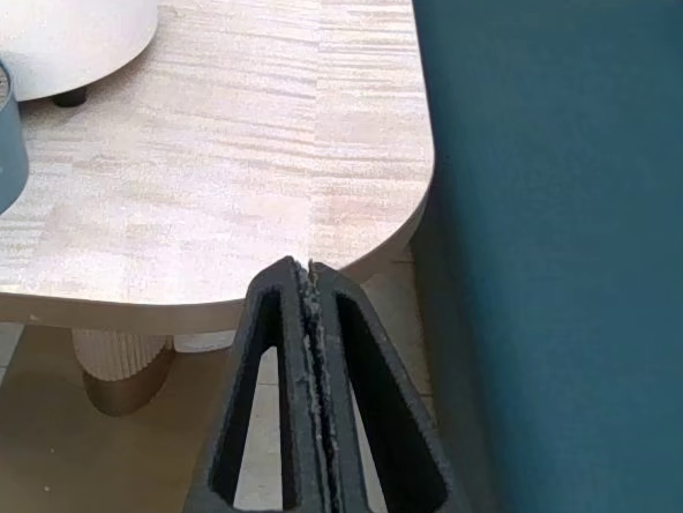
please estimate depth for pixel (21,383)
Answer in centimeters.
105 centimeters.
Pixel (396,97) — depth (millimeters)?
437 millimeters.
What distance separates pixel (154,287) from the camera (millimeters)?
322 millimeters.
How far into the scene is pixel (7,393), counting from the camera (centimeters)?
103 centimeters.
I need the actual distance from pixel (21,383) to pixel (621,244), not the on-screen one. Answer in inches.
33 inches.
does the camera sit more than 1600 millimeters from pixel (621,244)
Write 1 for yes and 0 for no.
0
